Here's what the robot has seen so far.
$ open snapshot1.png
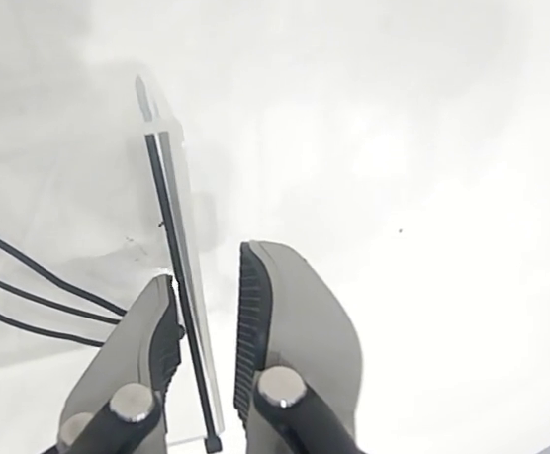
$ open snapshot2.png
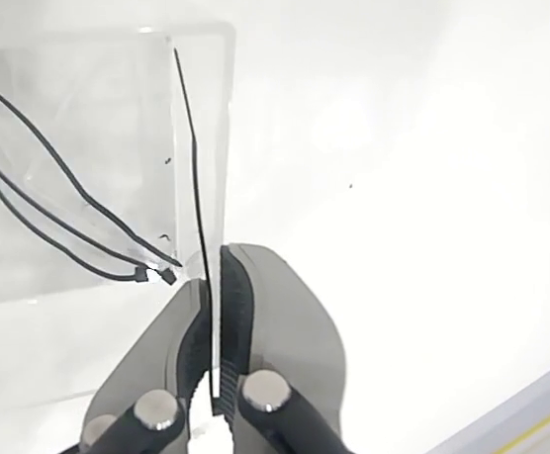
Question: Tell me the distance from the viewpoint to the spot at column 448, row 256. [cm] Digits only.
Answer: 22.1

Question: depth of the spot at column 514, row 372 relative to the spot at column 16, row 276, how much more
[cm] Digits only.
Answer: 16.8

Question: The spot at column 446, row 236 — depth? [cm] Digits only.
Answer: 21.3

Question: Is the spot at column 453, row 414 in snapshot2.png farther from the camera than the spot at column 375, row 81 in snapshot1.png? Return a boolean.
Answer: true

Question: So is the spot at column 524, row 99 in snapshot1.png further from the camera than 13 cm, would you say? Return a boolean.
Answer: true

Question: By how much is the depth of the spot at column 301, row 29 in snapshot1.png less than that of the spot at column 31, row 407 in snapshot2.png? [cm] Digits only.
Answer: 3.3

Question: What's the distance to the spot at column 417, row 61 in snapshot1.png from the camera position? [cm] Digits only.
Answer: 14.7

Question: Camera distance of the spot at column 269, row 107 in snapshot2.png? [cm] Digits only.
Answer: 14.5

